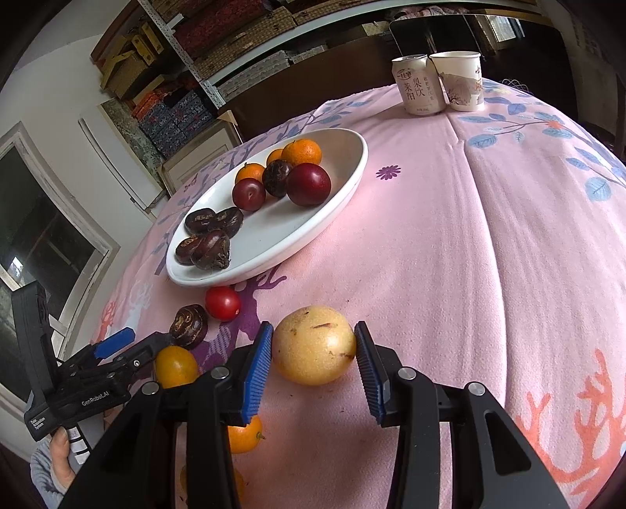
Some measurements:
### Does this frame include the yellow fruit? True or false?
True.

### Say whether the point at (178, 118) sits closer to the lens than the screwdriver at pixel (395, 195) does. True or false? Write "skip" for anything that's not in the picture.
skip

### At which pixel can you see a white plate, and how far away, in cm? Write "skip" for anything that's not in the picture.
(344, 188), 16.4 cm

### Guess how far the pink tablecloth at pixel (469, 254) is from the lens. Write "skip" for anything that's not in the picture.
12.7 cm.

